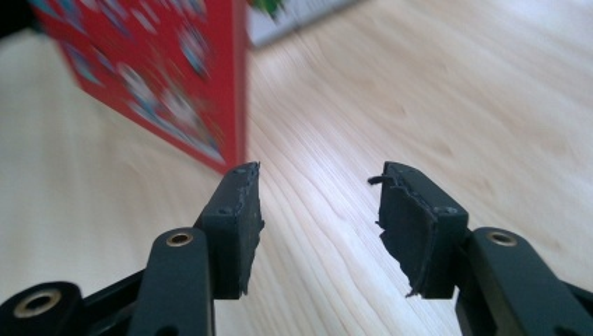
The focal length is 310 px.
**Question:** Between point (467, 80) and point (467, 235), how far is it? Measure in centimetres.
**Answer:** About 23.8 centimetres, straight-line.

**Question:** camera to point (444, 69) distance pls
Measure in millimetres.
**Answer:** The depth is 270 millimetres.

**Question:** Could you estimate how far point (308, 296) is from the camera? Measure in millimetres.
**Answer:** I'd say 187 millimetres.

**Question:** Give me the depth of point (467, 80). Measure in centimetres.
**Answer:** 25.9 centimetres or so.

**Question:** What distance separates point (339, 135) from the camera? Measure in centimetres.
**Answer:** Roughly 24.9 centimetres.

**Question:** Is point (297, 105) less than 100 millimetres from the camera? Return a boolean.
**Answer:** false

